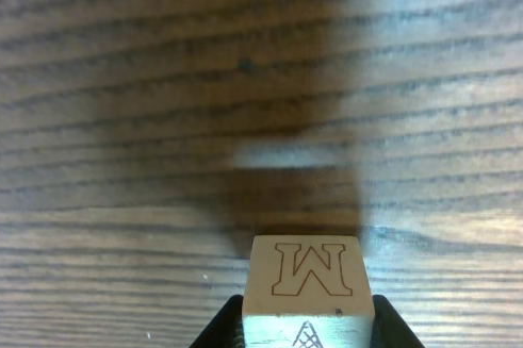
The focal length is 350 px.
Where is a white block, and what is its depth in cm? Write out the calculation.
Location: (307, 308)
Edge pixels: (243, 309), (373, 309)
Apparent size = 373 - 243 = 130 px
Physical size ≈ 3.0 cm
Depth = focal length · physical size / apparent size = 350 · 3.0 / 130 = 8.1 cm
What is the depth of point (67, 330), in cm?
12.4
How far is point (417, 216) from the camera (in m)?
0.100
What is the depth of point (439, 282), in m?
0.113
